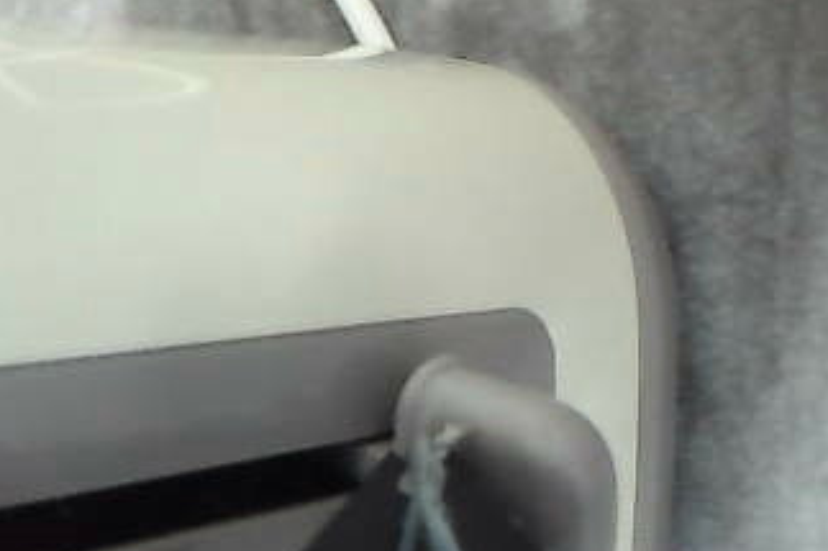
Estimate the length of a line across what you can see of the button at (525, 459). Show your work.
Real size: about 3.1 cm
Endpoints: (410, 375), (619, 528)
Size in pixels = sqrt((619 - 410)^2 + (528 - 375)^2) = 259 px
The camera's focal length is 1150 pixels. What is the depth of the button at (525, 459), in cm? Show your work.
Distance = focal length * real size / size in pixels = 1150 * 3.1 / 259 = 13.8 cm
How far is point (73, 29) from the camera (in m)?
0.347
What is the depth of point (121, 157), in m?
0.124
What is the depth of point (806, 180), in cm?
17.0
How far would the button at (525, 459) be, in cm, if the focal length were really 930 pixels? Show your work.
Distance = focal length * real size / size in pixels = 930 * 3.1 / 259 = 11.1 cm
